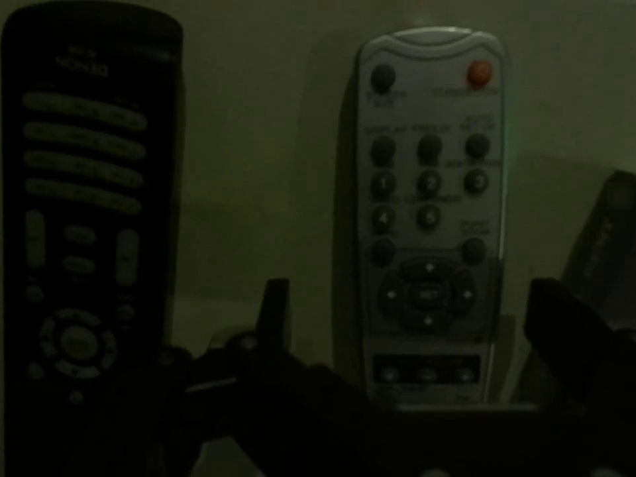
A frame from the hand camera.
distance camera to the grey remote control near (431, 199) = 5in
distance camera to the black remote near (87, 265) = 6in
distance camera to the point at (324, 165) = 6in
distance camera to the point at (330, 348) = 7in
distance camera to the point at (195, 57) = 6in
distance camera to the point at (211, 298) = 6in
